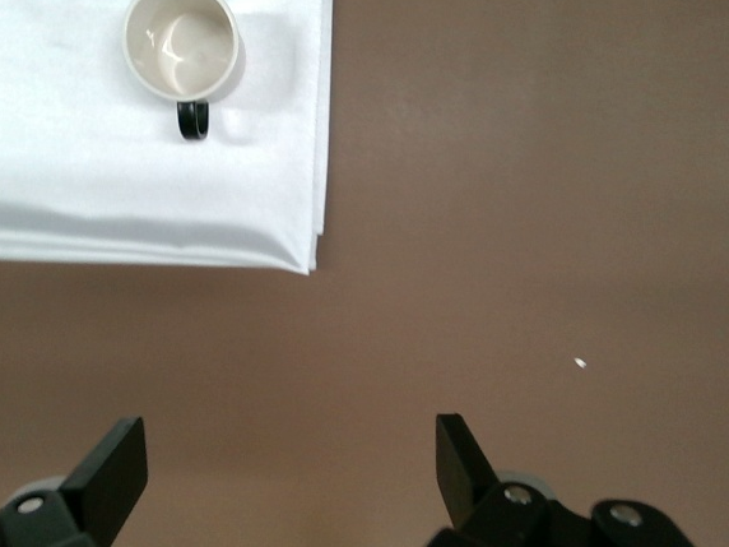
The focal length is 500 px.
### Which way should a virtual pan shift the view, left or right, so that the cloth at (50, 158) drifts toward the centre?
left

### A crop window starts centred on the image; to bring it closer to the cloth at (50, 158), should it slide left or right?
left

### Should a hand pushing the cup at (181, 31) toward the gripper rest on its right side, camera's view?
no

